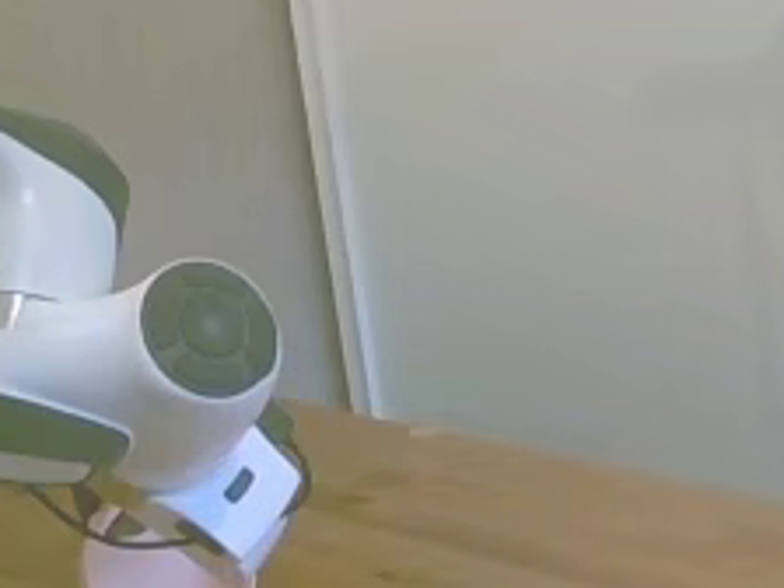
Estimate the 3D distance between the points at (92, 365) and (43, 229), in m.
0.080
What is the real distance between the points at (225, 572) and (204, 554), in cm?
1.6
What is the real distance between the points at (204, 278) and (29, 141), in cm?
11.7
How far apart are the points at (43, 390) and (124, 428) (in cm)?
4.4
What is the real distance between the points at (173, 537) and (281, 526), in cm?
7.3
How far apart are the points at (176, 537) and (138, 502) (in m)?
0.086
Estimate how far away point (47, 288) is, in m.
0.657
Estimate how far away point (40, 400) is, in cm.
63.6
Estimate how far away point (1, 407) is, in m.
0.630
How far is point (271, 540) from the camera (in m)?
0.799
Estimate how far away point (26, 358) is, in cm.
63.3
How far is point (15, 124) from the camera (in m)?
0.680
